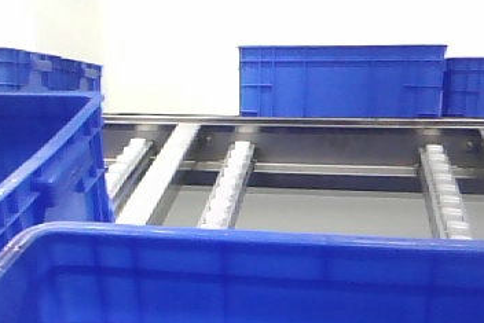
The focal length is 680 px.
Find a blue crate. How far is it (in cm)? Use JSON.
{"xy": [288, 81], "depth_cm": 146.0}
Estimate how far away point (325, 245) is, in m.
0.451
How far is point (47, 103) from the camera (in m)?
0.791
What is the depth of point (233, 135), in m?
1.127
